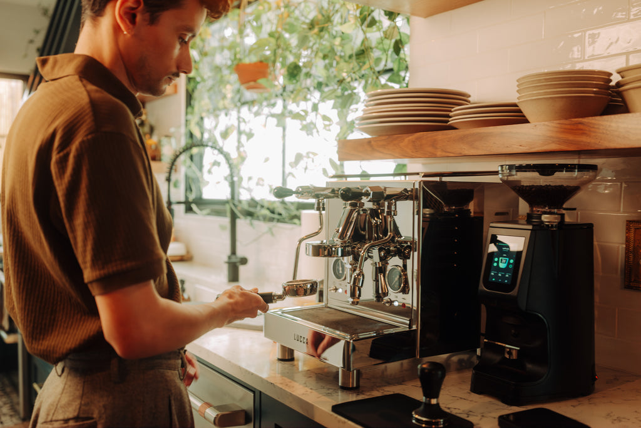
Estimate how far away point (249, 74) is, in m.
2.432
